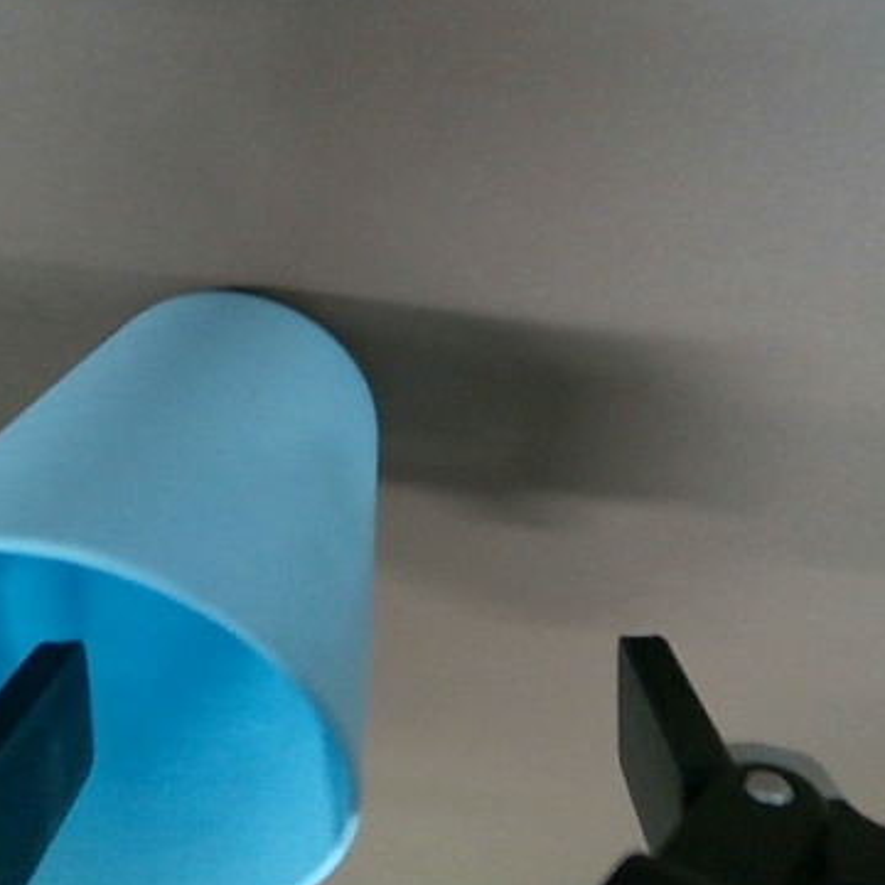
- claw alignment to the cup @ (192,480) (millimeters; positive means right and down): -20, -40
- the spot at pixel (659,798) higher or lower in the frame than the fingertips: lower
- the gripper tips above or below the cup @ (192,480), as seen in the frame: below
